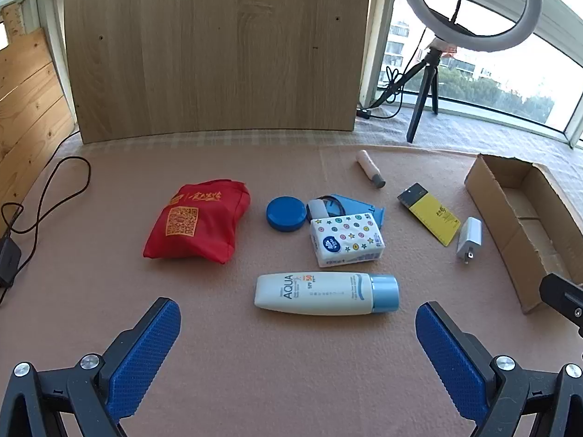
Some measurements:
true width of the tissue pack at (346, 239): 7.9 centimetres
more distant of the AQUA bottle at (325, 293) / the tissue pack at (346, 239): the tissue pack
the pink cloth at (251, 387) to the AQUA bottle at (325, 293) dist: 11.5 centimetres
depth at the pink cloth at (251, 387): 22.5 centimetres
